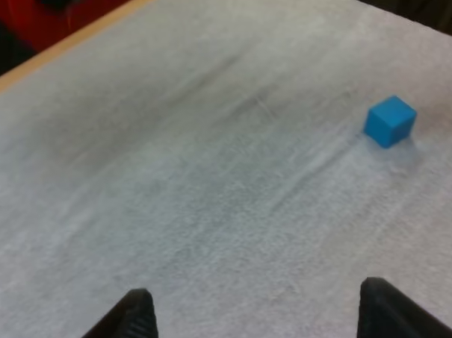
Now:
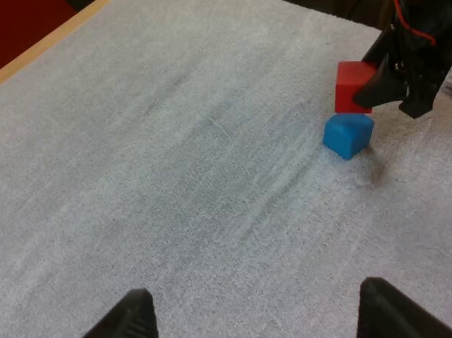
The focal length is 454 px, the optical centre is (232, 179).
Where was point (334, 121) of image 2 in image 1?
[377, 112]
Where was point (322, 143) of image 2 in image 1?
[362, 131]
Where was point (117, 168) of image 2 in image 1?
[164, 134]
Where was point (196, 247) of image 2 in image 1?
[227, 212]
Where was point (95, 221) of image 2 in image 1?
[139, 179]
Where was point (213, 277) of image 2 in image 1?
[240, 241]
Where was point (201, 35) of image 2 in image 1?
[258, 21]
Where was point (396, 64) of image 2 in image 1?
moved
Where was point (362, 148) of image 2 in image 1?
[402, 138]
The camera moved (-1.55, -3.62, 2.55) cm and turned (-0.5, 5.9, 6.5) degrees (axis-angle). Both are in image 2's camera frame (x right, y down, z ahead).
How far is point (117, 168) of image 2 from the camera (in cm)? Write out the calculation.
In image 1: (164, 134)
Lens distortion: small
Corrected for the turn = (164, 134) rotated by (0.5, -5.9, -6.5) degrees = (110, 140)
Shift in y = 140 - 168 = -28 px
Pixels from centre = 140 - 179 = -39 px
Depth = (focal length × move down - pixels from centre × move ahead) / shift = (454 × (-3.62) - (-39) × 2.55) / (-28) = (-1643.48 - (-99.45)) / (-28) = -1544.03 / (-28) = 55.1 cm
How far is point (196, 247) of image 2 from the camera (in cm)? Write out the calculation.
In image 1: (227, 212)
Lens distortion: small
Corrected for the turn = (227, 212) rotated by (0.5, -5.9, -6.5) degrees = (184, 211)
Shift in y = 211 - 247 = -36 px
Pixels from centre = 211 - 179 = 32 px
Depth = (focal length × move down - pixels from centre × move ahead) / shift = (454 × (-3.62) - 32 × 2.55) / (-36) = (-1643.48 - 81.6) / (-36) = -1725.08 / (-36) = 47.9 cm
